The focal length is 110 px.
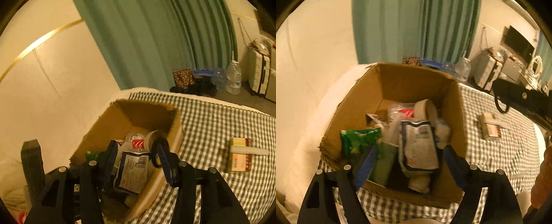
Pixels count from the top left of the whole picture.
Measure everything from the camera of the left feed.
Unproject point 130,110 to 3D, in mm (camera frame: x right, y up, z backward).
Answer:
(-24, 11, -319)

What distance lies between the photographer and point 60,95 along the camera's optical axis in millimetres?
396

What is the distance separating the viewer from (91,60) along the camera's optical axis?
46.1 cm

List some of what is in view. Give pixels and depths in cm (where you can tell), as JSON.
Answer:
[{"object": "water bottle", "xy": [234, 79]}, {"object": "barcode", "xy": [141, 161], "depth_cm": 22.1}, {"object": "patterned bag", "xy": [183, 77], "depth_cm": 132.2}, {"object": "green-checked cloth", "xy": [215, 121], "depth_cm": 28.7}, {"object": "red-labelled clear bag", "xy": [137, 144]}, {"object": "green curtain", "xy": [155, 43], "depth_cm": 87.1}]

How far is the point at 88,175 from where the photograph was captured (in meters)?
0.06

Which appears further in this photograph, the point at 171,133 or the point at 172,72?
the point at 172,72

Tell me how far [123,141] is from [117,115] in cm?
9.4

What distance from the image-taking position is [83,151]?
0.25 meters

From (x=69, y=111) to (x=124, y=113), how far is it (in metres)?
0.32

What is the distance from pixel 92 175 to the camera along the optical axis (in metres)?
0.06

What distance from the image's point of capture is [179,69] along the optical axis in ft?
4.56

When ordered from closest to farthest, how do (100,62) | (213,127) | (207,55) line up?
1. (213,127)
2. (100,62)
3. (207,55)

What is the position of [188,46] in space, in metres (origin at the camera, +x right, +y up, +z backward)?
(0.841, 1.141, -1.345)

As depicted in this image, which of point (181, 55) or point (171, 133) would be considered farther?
point (181, 55)

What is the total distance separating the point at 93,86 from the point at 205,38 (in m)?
1.78

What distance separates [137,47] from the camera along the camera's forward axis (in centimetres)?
71.2

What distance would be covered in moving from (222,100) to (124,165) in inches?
53.21

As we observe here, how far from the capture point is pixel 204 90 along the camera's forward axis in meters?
1.14
